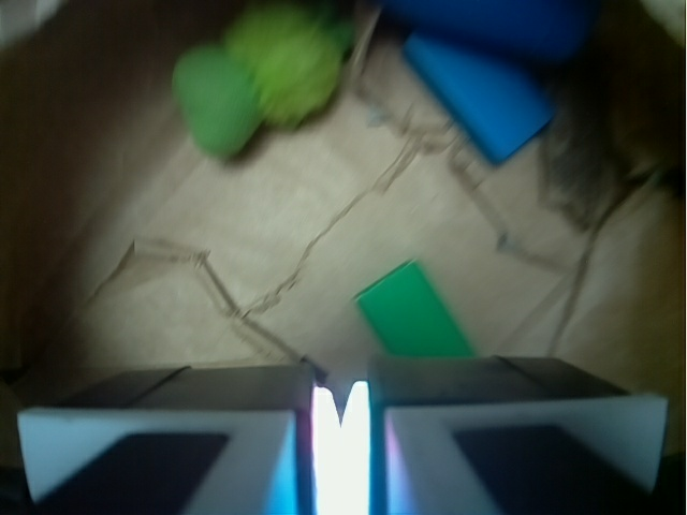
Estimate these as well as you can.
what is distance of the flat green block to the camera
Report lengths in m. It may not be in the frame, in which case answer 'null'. 0.146 metres
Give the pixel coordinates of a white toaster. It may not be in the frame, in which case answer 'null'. null
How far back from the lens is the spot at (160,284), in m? 0.159 metres
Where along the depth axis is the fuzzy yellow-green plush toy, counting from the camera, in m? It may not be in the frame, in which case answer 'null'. 0.125 metres
